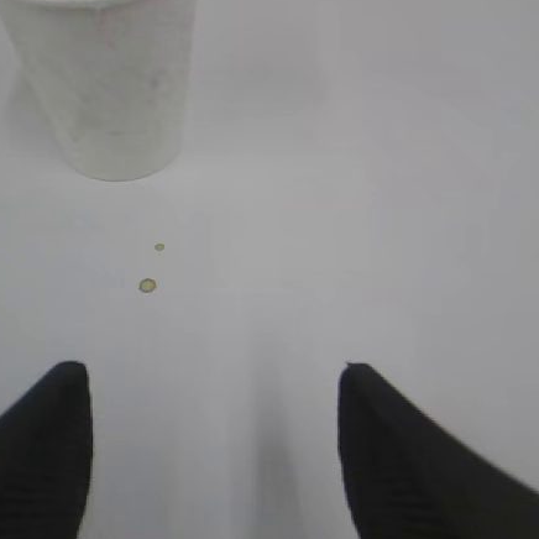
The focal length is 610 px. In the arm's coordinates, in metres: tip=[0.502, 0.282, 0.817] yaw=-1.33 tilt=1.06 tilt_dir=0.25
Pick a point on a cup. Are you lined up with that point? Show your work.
Cup: pixel (105, 71)
Where the gripper would land if lowered straight down: (215, 509)
Offset right in the picture ≈ -0.036 m
Offset up in the picture ≈ 0.122 m
Picture right, in the arm's axes = (cos(yaw), sin(yaw)) = (cos(-1.33), sin(-1.33)) = (0.238, -0.971)
Picture up, in the arm's axes = (-sin(yaw), cos(yaw)) = (0.971, 0.238)
Move = offset right × picture right + offset up × picture up = -0.036 × (0.238, -0.971) + 0.122 × (0.971, 0.238) = (0.110, 0.064) m
Goal = tip + move = (0.502, 0.282) + (0.110, 0.064) = (0.612, 0.346) m
Distance to move = √(0.110² + 0.064²) = 0.127 m
Lined up (within 0.02 m)? 0.127 ≥ 0.02, so no
